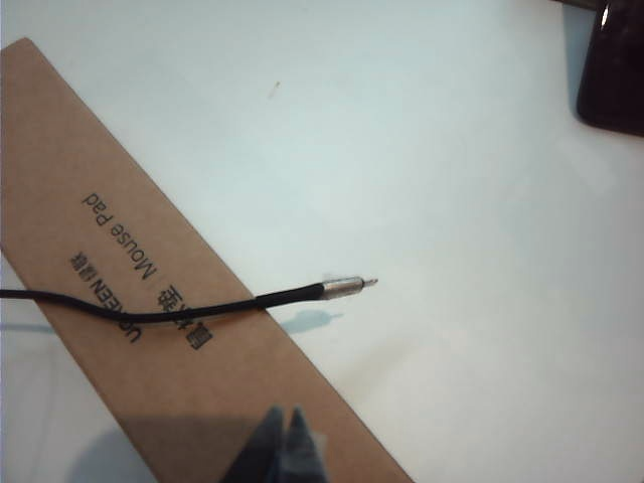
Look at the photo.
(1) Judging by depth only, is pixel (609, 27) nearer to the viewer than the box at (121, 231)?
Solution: no
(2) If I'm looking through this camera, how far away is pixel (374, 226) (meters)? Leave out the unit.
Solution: 0.267
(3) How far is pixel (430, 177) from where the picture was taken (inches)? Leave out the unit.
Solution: 10.9
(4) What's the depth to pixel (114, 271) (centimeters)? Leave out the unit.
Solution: 18.8
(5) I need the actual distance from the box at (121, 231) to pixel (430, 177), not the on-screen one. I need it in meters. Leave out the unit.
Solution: 0.175
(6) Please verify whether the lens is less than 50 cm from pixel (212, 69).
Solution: yes
